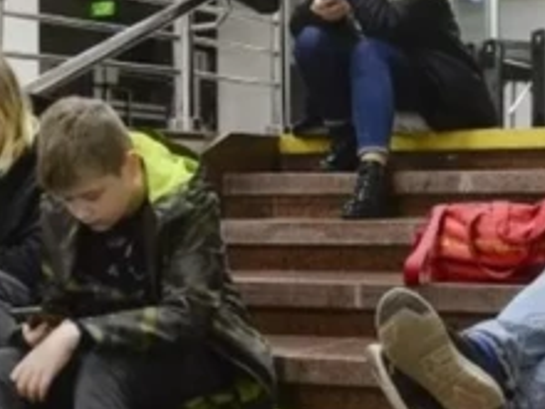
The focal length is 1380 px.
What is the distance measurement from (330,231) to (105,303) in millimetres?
967

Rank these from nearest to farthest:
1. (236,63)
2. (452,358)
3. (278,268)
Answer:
(452,358)
(278,268)
(236,63)

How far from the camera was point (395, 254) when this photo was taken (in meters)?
3.53

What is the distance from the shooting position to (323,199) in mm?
3960

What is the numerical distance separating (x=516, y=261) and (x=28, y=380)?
111 cm

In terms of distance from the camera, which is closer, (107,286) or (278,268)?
(107,286)

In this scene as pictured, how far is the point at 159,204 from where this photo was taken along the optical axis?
281 centimetres

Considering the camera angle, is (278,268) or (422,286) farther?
(278,268)

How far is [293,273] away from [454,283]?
0.63m

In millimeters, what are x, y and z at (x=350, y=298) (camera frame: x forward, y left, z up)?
(3281, -185, -223)

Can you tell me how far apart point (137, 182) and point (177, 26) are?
5.53ft

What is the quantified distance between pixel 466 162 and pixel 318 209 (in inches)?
17.6

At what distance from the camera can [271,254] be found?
12.2ft

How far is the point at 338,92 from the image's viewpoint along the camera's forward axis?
3.96m

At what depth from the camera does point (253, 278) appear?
350 centimetres

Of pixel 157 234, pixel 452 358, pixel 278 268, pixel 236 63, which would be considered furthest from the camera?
pixel 236 63

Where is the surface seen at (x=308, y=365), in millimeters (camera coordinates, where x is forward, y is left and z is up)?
(3002, -79, -347)

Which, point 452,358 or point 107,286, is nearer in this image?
point 452,358

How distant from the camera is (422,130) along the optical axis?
4.00m

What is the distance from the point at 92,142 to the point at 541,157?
5.27 ft

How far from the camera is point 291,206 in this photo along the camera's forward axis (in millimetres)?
4003

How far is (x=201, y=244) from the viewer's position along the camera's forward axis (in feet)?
9.18

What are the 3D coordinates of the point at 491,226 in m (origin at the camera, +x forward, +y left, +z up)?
(3.11, -0.50, -0.05)
